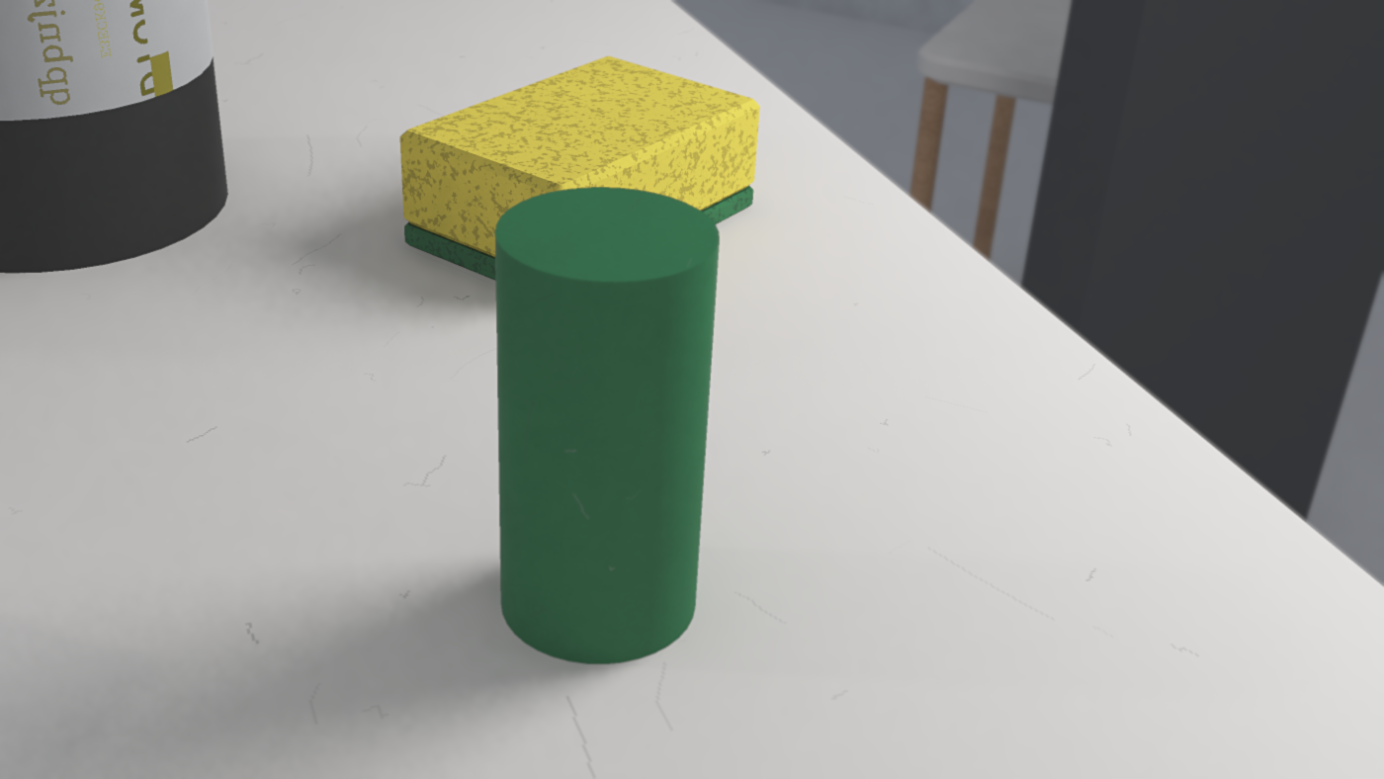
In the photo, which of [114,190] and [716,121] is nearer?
[114,190]

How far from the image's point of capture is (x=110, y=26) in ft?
1.200

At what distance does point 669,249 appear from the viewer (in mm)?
242

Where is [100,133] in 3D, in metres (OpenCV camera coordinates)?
(-0.143, -0.062, 0.375)

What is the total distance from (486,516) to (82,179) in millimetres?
151

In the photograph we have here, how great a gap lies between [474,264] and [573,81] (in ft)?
0.225

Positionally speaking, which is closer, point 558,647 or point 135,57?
point 558,647

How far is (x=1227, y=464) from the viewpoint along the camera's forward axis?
336mm

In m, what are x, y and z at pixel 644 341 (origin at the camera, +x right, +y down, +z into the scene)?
(-0.007, -0.007, 0.238)

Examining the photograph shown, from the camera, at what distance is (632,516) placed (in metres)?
0.255

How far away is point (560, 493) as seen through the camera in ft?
0.828

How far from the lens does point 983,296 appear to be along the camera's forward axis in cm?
40.1

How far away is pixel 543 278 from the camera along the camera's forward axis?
0.234m

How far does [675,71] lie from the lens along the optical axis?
1.769ft

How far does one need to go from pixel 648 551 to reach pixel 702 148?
175mm

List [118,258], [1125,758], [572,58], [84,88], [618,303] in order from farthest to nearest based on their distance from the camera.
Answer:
[572,58], [118,258], [84,88], [1125,758], [618,303]

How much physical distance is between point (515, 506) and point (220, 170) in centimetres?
20.3
